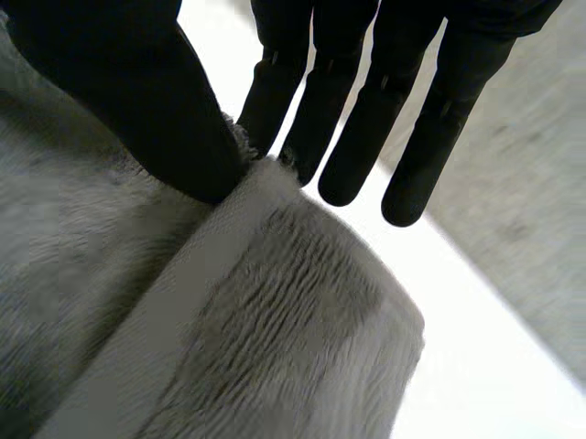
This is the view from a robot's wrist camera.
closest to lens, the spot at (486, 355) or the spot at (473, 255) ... the spot at (486, 355)
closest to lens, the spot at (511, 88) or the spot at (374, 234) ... the spot at (374, 234)
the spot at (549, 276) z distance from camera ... 0.446m
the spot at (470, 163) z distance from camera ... 0.500m
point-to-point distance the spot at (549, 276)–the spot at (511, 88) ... 0.246m
